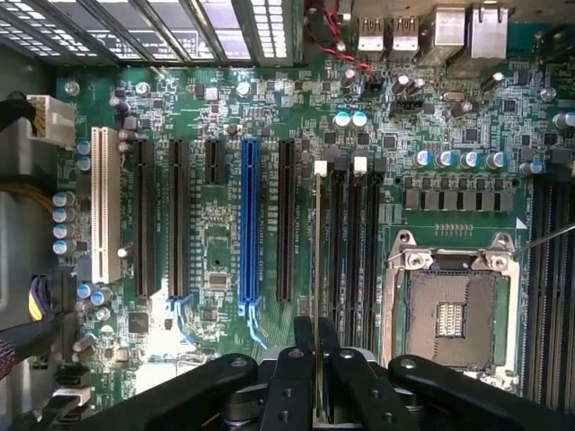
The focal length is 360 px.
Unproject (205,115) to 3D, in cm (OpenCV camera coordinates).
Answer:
(-4.7, -6.0, 20.3)

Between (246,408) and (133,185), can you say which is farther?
(133,185)

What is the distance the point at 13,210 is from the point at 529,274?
0.286 metres

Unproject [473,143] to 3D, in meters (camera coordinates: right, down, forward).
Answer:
(0.105, -0.043, 0.198)

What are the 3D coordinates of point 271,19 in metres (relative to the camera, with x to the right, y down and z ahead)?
(-0.006, -0.084, 0.147)

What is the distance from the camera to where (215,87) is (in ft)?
0.662

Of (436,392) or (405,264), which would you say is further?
(405,264)

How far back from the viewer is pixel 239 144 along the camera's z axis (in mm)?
203

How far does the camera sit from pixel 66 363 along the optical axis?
0.691 ft

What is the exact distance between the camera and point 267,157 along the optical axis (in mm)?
203

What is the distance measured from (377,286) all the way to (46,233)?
194mm

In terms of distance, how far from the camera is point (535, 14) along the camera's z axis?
17.5cm

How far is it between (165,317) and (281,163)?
0.371ft

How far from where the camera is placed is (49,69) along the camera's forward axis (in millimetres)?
201

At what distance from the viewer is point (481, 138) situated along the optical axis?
198 millimetres

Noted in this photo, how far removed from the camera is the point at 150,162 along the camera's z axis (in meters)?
0.200

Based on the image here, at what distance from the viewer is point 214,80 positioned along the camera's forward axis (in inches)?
7.93

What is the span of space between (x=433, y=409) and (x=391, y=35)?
0.174m

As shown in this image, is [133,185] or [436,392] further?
[133,185]

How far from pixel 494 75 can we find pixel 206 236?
18.0 cm

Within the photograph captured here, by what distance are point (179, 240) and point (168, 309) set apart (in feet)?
0.126
